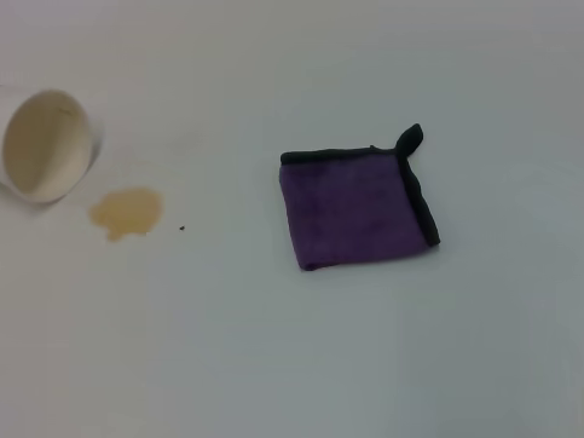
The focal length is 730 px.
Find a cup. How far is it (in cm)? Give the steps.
Position in the image: (41, 127)
Edges: (42, 90), (42, 202)
Span in pixels = 202 - 90 = 112 px
Physical span ~ 8.9 cm
Distance = focal length * physical span / span in pixels = 730 * 8.9 / 112 = 58.0 cm
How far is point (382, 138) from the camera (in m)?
0.638
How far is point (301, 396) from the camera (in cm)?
51.1
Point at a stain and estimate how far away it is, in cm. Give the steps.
Position in the image: (132, 211)
Edges: (92, 221), (163, 205)
Span in pixels = sqrt((163 - 92)**2 + (221 - 205)**2) = 73 px
Physical span ~ 5.6 cm
Distance = focal length * physical span / span in pixels = 730 * 5.6 / 73 = 56.0 cm
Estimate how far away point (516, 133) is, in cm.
64.3
